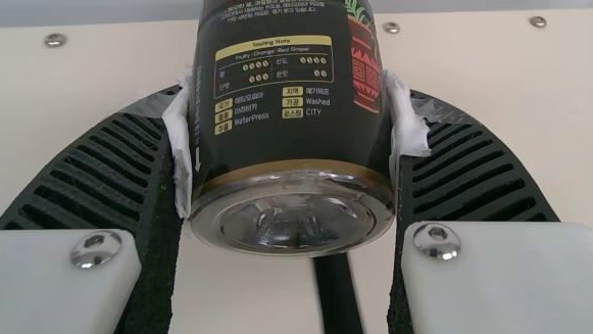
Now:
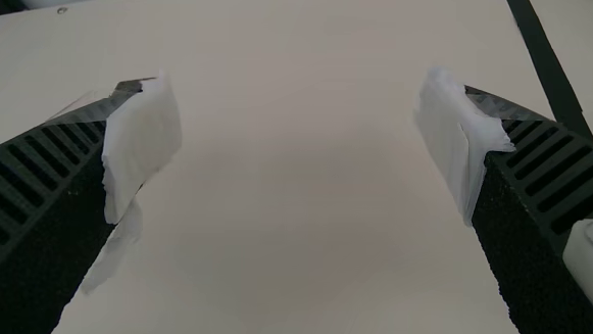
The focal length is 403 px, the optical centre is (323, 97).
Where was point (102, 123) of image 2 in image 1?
on the gripper
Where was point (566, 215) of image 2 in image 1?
on the gripper
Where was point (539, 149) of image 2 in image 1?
on the gripper
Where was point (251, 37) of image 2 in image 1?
out of view
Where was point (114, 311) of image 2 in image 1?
out of view
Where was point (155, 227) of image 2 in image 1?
out of view
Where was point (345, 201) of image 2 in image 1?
out of view
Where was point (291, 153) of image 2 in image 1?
out of view
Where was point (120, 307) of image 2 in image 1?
out of view
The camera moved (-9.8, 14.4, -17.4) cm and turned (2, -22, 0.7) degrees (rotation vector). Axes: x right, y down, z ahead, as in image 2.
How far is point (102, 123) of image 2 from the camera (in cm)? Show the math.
In image 1: it moves with the camera, so can't triangulate
Depth ≈ 9.2 cm
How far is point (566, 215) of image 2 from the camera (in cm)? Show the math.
In image 1: it moves with the camera, so can't triangulate
Depth ≈ 6.8 cm
